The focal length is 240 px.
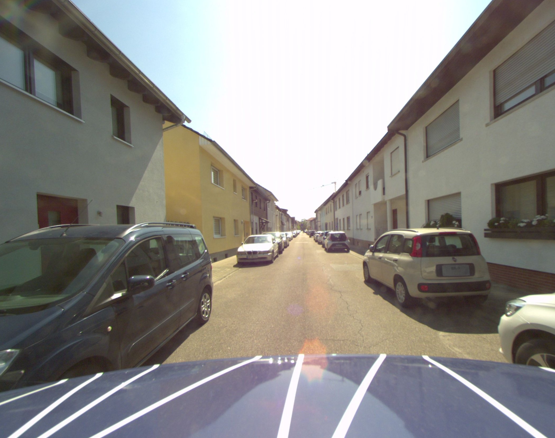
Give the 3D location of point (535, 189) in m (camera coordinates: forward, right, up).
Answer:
(4.98, 5.90, 0.69)

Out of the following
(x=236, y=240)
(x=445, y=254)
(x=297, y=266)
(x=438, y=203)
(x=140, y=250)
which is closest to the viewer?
(x=140, y=250)

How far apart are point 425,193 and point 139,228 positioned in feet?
32.7

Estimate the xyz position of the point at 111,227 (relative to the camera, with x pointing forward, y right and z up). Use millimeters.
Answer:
(6567, -4121, -234)

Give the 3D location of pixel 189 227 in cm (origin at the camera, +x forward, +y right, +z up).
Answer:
(1135, -389, -42)

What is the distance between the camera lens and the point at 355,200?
22048 mm

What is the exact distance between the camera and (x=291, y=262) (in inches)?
504

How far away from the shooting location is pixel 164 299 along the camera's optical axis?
10.1 ft

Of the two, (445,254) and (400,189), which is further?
(400,189)

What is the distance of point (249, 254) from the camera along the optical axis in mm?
11495

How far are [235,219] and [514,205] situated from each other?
47.8 ft

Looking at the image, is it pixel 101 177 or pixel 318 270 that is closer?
pixel 101 177

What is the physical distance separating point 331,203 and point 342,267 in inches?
1168

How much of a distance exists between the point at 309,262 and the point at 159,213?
7.03 m

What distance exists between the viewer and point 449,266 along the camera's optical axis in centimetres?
392

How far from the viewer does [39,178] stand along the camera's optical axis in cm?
499

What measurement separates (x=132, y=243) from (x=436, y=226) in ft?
30.3

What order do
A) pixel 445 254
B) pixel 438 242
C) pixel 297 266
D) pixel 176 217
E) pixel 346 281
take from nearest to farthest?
pixel 438 242, pixel 445 254, pixel 346 281, pixel 297 266, pixel 176 217

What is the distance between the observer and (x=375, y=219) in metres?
15.9

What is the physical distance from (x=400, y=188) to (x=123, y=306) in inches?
472

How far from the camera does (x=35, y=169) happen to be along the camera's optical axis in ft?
16.1

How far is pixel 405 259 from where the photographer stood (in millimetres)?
4455

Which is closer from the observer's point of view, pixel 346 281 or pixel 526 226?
pixel 526 226
